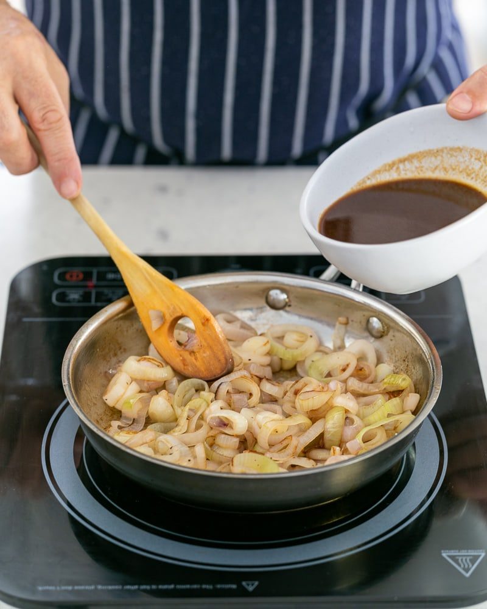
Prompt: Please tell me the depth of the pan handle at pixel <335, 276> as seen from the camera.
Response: ~0.854 meters

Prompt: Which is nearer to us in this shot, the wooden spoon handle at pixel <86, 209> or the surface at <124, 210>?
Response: the wooden spoon handle at pixel <86, 209>

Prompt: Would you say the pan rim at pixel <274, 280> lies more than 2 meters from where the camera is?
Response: nope

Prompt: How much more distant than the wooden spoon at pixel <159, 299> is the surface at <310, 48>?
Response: ~0.200 meters

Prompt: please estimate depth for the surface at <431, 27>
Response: ~1.026 meters

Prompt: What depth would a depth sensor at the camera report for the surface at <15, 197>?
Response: ~1.007 meters

